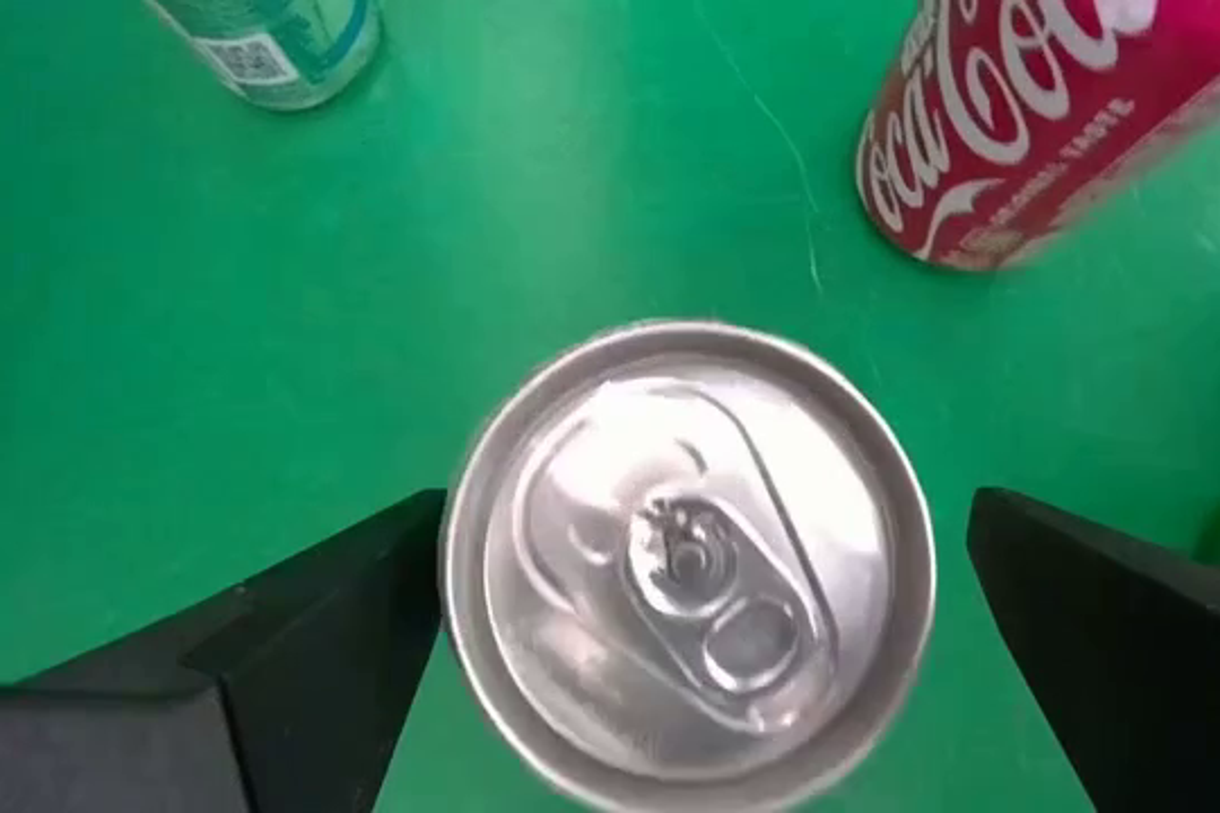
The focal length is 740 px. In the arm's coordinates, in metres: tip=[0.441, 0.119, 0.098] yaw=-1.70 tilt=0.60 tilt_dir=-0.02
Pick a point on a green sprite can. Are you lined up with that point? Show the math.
Green sprite can: at (285, 48)
Where the gripper would land if lowered vertically: (732, 526)
Offset right in the image ≈ -0.117 m
Offset up in the image ≈ 0.133 m
Image right, in the arm's axes = (cos(yaw), sin(yaw)) = (cos(-1.70), sin(-1.70)) = (-0.129, -0.992)
Image up, in the arm's axes = (-sin(yaw), cos(yaw)) = (0.992, -0.129)
Move = offset right · image right + offset up · image up = -0.117 · (-0.129, -0.992) + 0.133 · (0.992, -0.129) = (0.147, 0.099) m
Target = tip + move = (0.441, 0.119) + (0.147, 0.099) = (0.588, 0.218) m
Distance to move = √(0.147² + 0.099²) = 0.177 m
Lined up (within 0.02 m)? 0.177 ≥ 0.02, so no
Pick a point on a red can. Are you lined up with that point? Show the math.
Red can: at (1042, 93)
Where the gripper would land if lowered vertically: (732, 526)
Offset right in the image ≈ 0.059 m
Offset up in the image ≈ 0.079 m
Image right, in the arm's axes = (cos(yaw), sin(yaw)) = (cos(-1.70), sin(-1.70)) = (-0.129, -0.992)
Image up, in the arm's axes = (-sin(yaw), cos(yaw)) = (0.992, -0.129)
Move = offset right · image right + offset up · image up = 0.059 · (-0.129, -0.992) + 0.079 · (0.992, -0.129) = (0.071, -0.069) m
Target = tip + move = (0.441, 0.119) + (0.071, -0.069) = (0.512, 0.050) m
Distance to move = √(0.071² + (-0.069)²) = 0.099 m
Lined up (within 0.02 m)? 0.099 ≥ 0.02, so no
